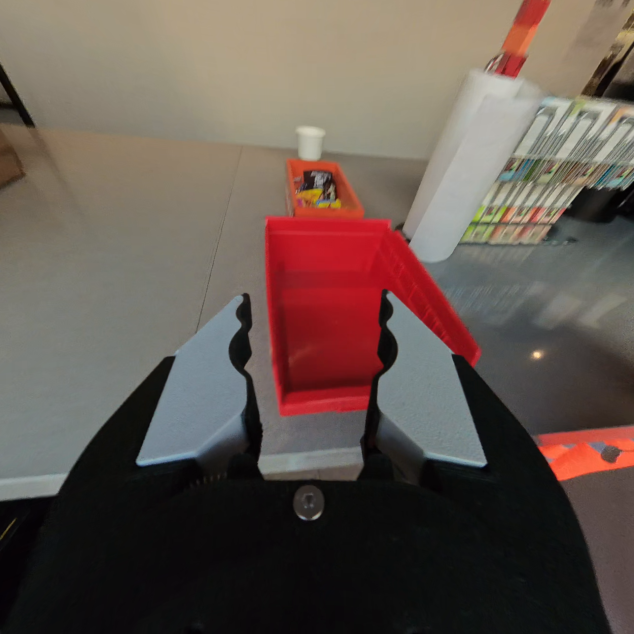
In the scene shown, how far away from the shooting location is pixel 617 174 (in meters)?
0.57

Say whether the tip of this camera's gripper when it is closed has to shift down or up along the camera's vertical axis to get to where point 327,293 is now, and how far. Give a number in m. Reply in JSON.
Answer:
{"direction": "up", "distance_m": 0.027}

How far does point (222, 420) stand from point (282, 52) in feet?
8.25

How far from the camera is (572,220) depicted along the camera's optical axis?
810 mm

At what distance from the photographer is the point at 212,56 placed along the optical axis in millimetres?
1776

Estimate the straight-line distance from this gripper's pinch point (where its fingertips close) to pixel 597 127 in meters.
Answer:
0.70

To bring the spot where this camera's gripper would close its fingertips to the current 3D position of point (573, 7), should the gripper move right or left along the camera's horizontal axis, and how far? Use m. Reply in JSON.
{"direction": "right", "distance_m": 1.729}

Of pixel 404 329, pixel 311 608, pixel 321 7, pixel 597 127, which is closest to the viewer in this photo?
pixel 311 608

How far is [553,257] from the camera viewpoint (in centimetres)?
63.8

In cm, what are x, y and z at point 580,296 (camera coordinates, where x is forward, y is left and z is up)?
(53.9, -53.4, 4.3)

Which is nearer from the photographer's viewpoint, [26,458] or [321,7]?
[26,458]

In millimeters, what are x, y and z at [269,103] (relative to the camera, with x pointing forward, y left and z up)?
(1989, 354, 1596)

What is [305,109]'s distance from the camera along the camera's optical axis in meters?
2.04

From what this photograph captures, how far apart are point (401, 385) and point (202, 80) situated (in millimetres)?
2579

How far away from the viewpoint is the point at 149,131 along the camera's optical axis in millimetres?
2037

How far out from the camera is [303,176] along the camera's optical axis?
2.129 ft

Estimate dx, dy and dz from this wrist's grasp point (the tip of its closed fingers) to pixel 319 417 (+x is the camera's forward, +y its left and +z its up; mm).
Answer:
(161, -4, -133)

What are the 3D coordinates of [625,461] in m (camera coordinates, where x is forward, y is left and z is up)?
(0.319, -0.370, -0.173)

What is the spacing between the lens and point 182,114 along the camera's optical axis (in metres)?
1.98

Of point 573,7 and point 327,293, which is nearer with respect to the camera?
point 327,293

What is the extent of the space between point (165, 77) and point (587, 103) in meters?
2.40

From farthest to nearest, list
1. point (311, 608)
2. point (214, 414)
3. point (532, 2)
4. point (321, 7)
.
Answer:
point (321, 7) → point (532, 2) → point (214, 414) → point (311, 608)

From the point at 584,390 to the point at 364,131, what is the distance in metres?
2.42

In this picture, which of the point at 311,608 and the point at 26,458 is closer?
the point at 311,608

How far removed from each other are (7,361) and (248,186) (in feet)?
2.01

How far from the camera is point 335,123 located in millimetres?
2119

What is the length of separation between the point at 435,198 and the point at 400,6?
7.173 feet
